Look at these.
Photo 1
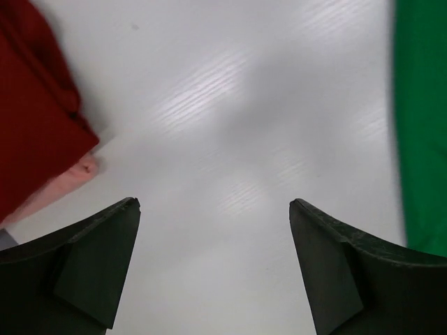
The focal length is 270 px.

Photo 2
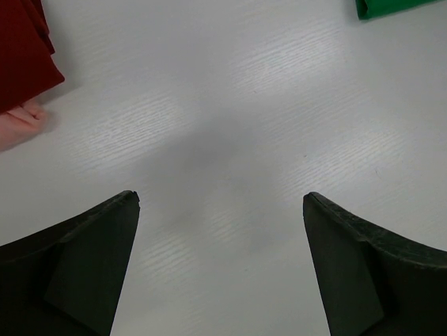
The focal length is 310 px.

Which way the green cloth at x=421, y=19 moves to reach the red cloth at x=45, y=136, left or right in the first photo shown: left.
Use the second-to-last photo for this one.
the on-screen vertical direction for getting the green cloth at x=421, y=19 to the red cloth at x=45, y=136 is down
